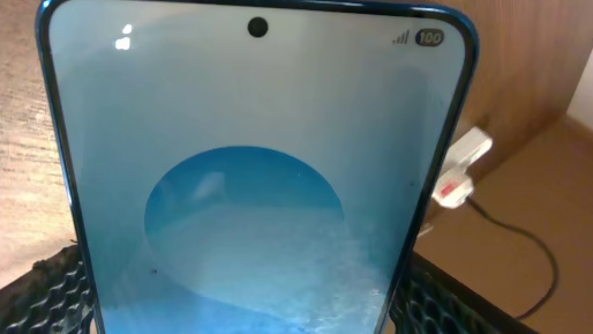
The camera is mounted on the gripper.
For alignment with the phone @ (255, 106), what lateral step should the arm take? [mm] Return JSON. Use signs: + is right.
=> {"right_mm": 2}
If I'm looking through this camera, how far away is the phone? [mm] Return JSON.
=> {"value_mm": 72}
